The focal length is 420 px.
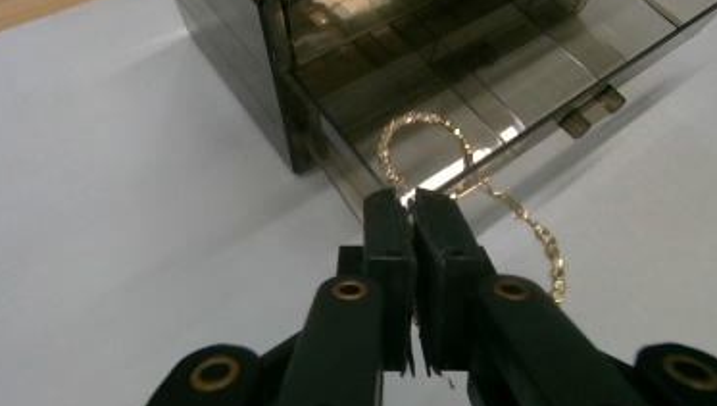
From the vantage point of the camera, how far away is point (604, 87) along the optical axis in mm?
187

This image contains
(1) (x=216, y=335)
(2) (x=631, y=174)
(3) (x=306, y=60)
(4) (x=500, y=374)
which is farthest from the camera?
(2) (x=631, y=174)

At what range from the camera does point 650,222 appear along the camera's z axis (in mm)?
214

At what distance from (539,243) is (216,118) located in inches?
7.41

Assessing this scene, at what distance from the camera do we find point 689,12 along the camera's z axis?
8.69 inches

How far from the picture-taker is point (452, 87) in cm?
25.6

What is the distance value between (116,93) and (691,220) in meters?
0.328

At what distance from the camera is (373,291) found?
0.237ft

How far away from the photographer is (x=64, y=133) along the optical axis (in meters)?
0.233

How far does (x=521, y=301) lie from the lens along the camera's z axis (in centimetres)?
6.9

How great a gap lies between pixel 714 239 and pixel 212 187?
26.0cm

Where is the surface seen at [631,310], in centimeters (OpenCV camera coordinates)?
(12.7, 5.0, 19.2)

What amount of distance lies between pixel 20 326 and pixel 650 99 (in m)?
0.358

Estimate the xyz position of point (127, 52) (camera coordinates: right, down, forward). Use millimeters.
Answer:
(-145, -95, 263)

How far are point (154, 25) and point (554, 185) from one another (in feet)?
0.882

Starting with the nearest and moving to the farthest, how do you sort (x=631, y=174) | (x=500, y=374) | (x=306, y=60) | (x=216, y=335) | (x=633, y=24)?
(x=500, y=374) → (x=306, y=60) → (x=216, y=335) → (x=631, y=174) → (x=633, y=24)

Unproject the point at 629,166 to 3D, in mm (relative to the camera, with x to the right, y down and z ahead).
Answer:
(152, -21, 231)

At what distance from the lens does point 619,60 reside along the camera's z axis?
271mm

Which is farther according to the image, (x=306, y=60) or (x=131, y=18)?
(x=131, y=18)

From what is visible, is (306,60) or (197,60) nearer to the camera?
(306,60)

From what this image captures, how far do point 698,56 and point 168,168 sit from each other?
0.344 meters

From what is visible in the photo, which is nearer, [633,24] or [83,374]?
[83,374]

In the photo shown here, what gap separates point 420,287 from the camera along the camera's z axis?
9.1 centimetres
